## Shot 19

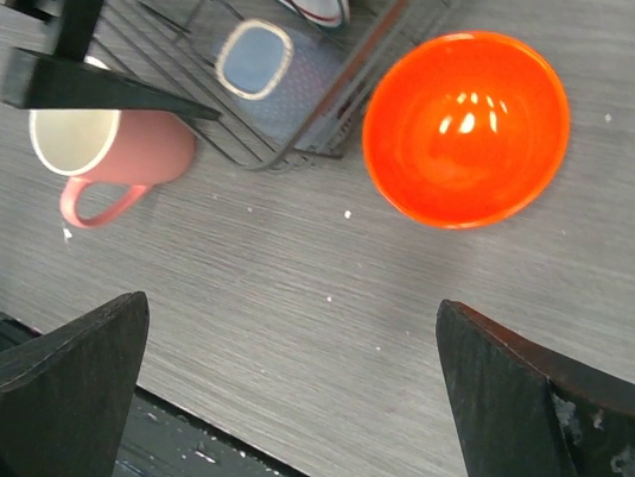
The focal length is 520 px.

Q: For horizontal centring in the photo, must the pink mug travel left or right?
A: Right.
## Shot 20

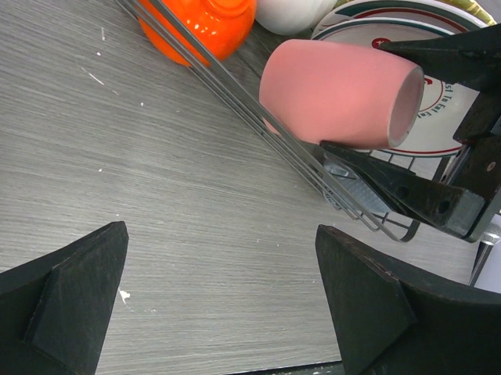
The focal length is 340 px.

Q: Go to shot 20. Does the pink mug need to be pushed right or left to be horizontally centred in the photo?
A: Left.
